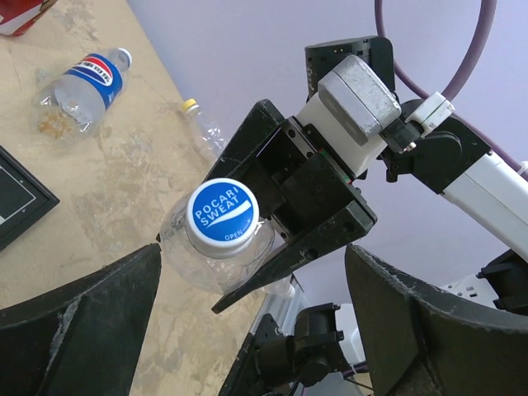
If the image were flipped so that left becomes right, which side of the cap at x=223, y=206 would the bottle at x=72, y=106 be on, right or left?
right
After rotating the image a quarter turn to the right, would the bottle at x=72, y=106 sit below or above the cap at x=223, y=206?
above
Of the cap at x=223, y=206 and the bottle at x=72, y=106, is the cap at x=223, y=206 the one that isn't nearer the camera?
no
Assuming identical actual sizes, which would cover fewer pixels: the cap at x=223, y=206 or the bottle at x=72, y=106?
the bottle
